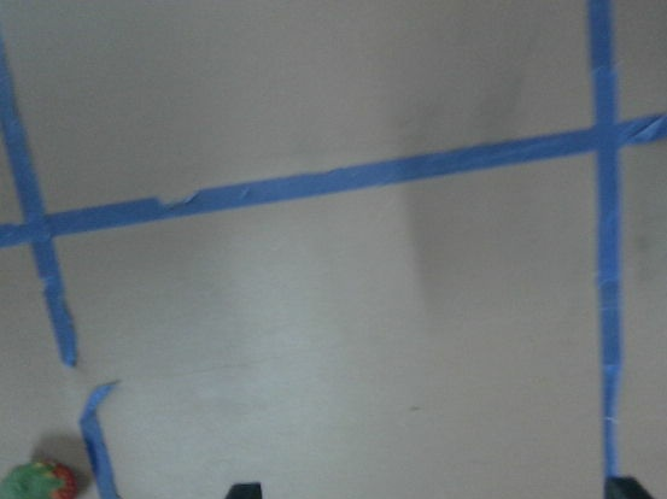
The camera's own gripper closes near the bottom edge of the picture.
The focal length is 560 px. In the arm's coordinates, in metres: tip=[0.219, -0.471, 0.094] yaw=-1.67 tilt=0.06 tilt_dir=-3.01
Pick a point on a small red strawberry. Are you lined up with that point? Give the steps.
Small red strawberry: at (39, 491)
Spot straight below the gripper: (412, 381)
Error right in the picture: about -0.163 m
Error up in the picture: about -0.037 m
Picture right, in the arm's axes = (cos(yaw), sin(yaw)) = (cos(-1.67), sin(-1.67)) = (-0.099, -0.995)
Picture up, in the arm's axes = (-sin(yaw), cos(yaw)) = (0.995, -0.099)
Move = error right * picture right + error up * picture up = -0.163 * (-0.099, -0.995) + (-0.037) * (0.995, -0.099) = (-0.021, 0.166) m
Target = tip + move = (0.219, -0.471) + (-0.021, 0.166) = (0.198, -0.305) m
Length of the move = sqrt((-0.021)^2 + 0.166^2) = 0.167 m
Lined up (within 0.02 m)? 0.167 >= 0.02, so no
